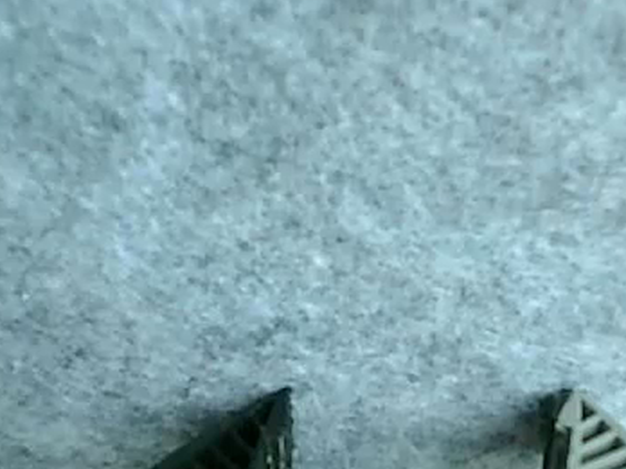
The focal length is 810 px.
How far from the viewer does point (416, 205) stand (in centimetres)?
12.3

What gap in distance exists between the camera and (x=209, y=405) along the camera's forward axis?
14.1 centimetres

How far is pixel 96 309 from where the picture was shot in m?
0.133

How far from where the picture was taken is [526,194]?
0.121m

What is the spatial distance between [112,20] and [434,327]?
67mm

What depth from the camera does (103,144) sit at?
0.120 metres

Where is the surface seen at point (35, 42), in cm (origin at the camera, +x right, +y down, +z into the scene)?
(-3.7, -2.6, 11.3)

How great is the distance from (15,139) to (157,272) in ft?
0.093

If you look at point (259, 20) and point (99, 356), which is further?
point (99, 356)

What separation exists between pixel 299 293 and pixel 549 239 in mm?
40

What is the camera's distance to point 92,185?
123mm

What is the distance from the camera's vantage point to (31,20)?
0.112m

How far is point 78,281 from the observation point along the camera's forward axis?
0.131 meters

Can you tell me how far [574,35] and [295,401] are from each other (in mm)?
74

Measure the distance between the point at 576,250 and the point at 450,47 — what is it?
38 mm

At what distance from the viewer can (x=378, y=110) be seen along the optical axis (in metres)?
0.116

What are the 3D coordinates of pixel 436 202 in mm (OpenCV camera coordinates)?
(19, -5, 122)

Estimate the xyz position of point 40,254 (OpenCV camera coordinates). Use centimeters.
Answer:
(-4.3, 0.3, 12.9)

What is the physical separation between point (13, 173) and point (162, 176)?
22 mm

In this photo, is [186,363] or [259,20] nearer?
[259,20]
